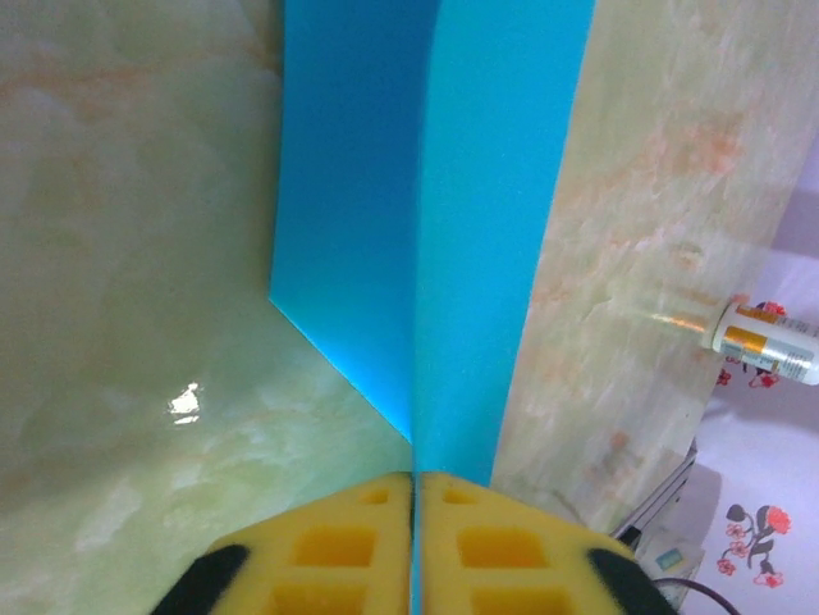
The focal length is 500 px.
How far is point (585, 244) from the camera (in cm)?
20.2
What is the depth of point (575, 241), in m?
0.195
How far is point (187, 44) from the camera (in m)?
0.077
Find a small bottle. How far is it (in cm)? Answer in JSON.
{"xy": [777, 345], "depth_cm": 43.4}
